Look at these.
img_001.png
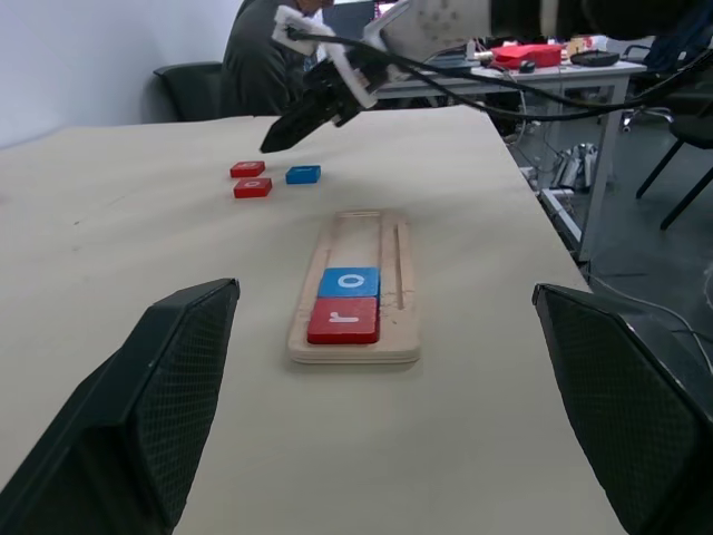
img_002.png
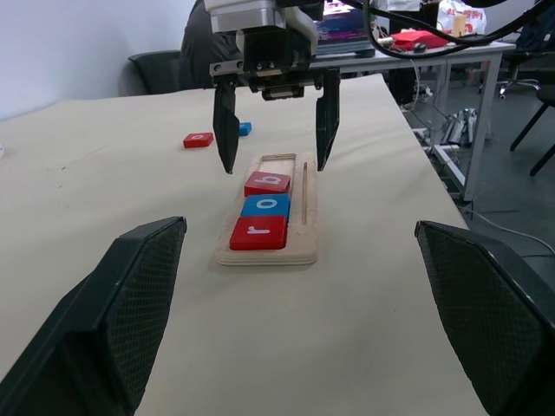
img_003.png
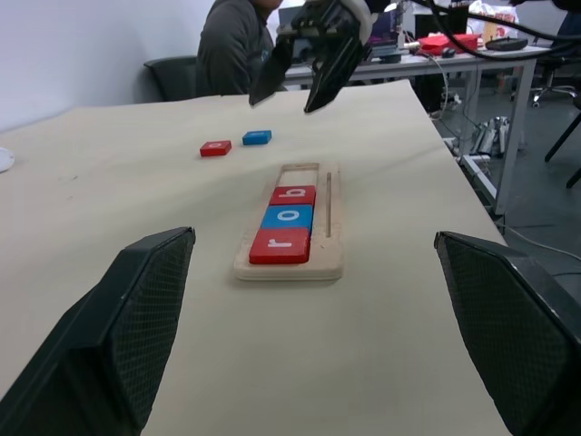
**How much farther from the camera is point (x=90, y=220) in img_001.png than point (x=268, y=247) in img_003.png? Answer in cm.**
17.4 centimeters

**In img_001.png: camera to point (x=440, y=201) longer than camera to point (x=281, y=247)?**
yes

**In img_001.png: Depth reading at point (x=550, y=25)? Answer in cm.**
31.4 centimeters

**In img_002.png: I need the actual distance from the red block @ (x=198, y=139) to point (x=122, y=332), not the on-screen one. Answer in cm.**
37.0 centimeters

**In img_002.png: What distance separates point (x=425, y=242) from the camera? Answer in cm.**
9.8 centimeters

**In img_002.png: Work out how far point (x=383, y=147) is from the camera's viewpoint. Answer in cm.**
35.8 centimeters

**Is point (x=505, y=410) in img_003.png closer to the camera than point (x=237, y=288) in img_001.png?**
yes

